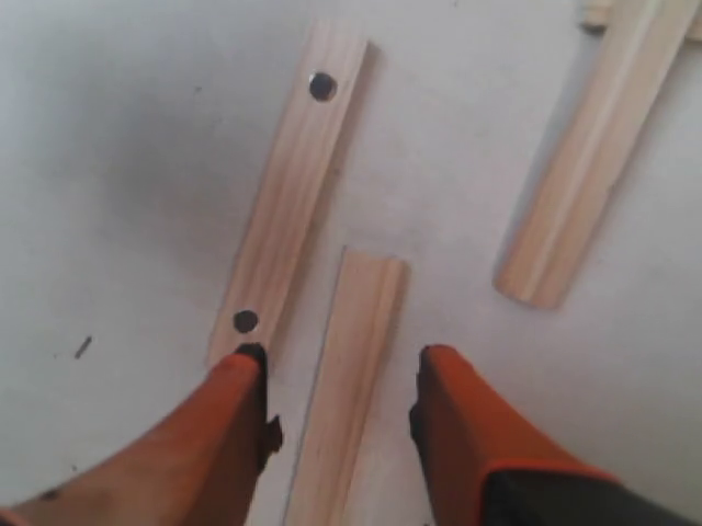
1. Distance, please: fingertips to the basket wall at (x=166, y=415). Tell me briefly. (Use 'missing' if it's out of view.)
missing
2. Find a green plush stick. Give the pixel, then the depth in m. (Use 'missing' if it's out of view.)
missing
